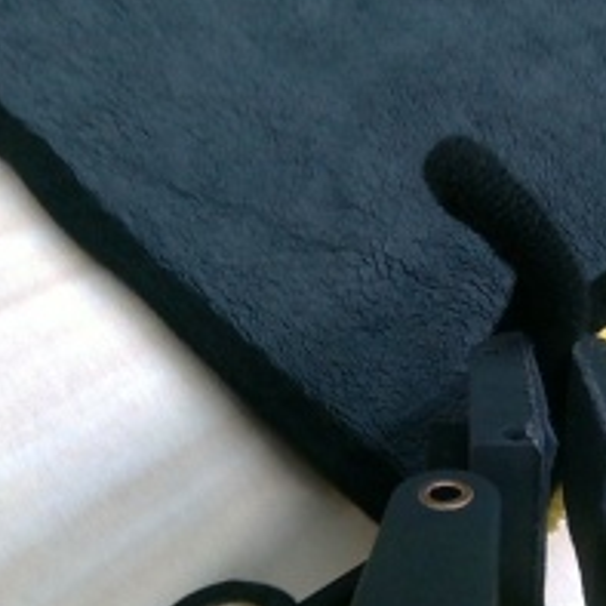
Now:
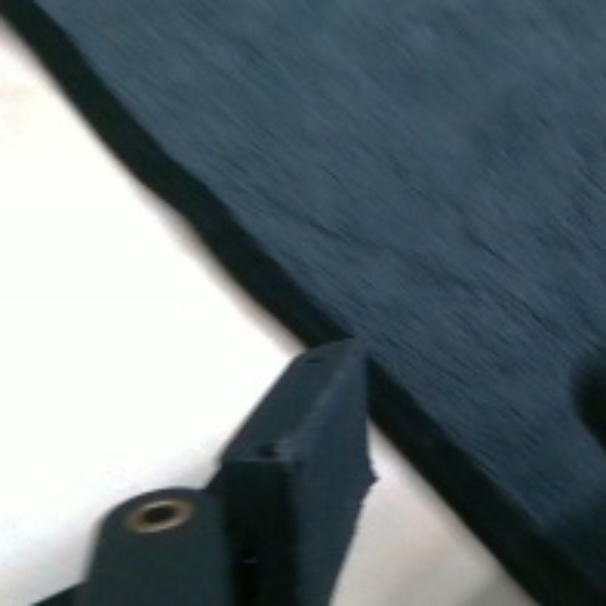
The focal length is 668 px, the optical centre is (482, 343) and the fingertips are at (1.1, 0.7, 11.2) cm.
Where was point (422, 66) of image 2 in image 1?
[311, 31]
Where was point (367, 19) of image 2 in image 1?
out of view
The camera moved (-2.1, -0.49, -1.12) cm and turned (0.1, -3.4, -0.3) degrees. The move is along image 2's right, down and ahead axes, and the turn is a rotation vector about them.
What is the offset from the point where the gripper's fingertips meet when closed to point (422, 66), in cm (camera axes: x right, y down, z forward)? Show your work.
Same point in image 1: (311, 31)
Lens distortion: small
Without the rotation = (311, 31) rotated by (-0.1, 3.4, 0.3) degrees = (354, 36)
Shift in x = 354 - 422 = -68 px
Pixels from centre = 354 - 482 = -128 px
Depth = (focal length * move right - pixels from centre * move ahead) / shift = (668 * (-2.1) - (-128) * (-1.12)) / (-68) = (-1402.8 - 143.36) / (-68) = -1546.16 / (-68) = 22.7 cm
Right of the camera = (x - centre x) * depth / focal length = (422 - 482) * 22.7 / 668 = -2.0 cm
Down from the camera = (y - centre y) * depth / focal length = (66 - 343) * 22.7 / 668 = -9.4 cm
Offset = (right, down, depth) - fingertips = (-2.0, -9.4, 22.7) - (1.1, 0.7, 11.2) = (-3.1, -10.1, 11.5) cm
Between the fingers? no
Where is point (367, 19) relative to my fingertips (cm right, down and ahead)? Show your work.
Same point in image 1: out of view, so can't triangulate
Estimated depth: about 23.5 cm
Right of the camera = (x - centre x) * depth / focal length = (367 - 482) * 23.5 / 668 = -4.0 cm
Down from the camera = (y - centre y) * depth / focal length = (19 - 343) * 23.5 / 668 = -11.4 cm
Offset = (right, down, depth) - fingertips = (-4.0, -11.4, 23.5) - (1.1, 0.7, 11.2) = (-5.1, -12.1, 12.3) cm
Between the fingers? no
